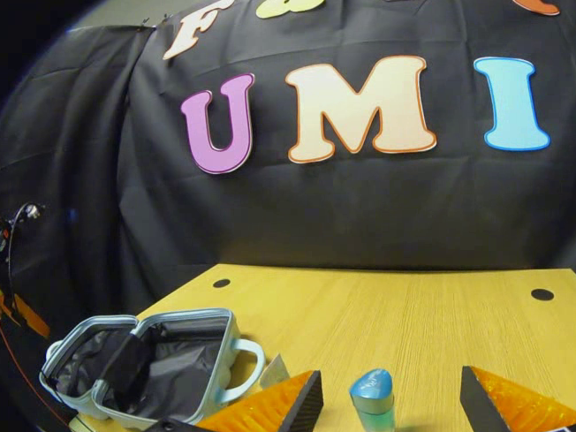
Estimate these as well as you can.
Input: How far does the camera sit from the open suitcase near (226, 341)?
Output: 41.5 cm
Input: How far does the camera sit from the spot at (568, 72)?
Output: 37.4 cm
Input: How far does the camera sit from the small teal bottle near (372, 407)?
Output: 18.9 cm
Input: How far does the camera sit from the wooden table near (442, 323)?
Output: 42.3 cm
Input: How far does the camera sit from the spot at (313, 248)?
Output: 77.5 cm
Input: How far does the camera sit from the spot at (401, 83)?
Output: 59.0 cm
